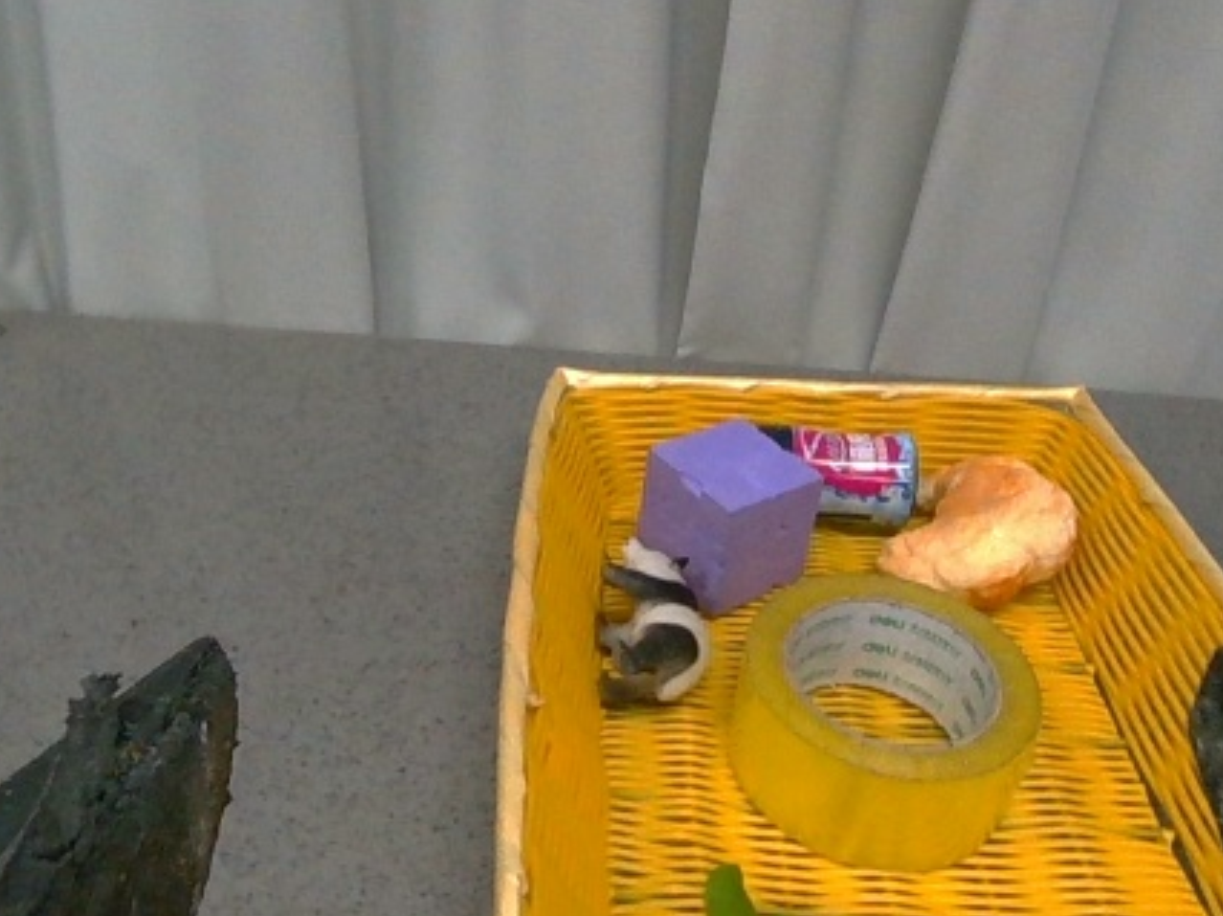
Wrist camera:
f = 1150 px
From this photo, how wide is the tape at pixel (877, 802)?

about 10.6 cm

